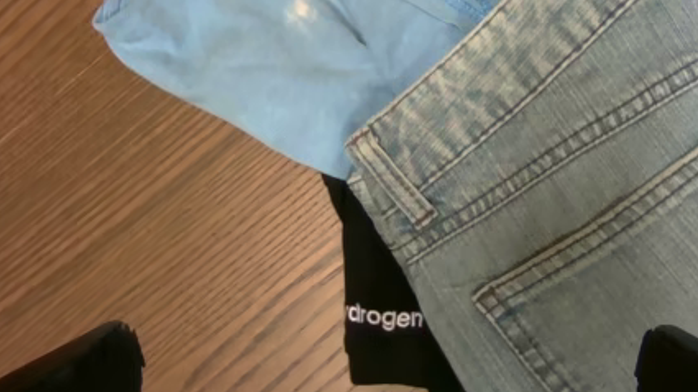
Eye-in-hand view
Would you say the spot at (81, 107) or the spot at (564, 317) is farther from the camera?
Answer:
spot at (81, 107)
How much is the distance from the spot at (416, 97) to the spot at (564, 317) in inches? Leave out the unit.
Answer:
4.6
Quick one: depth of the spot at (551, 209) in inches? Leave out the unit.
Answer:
8.9
